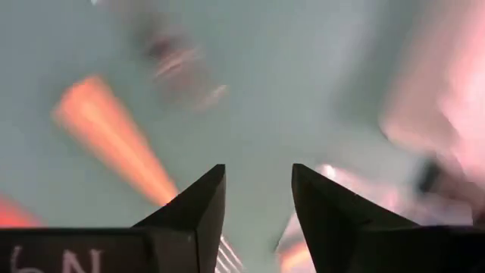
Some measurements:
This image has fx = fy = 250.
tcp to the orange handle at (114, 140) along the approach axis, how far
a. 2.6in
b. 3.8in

a.

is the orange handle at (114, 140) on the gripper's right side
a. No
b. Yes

a.

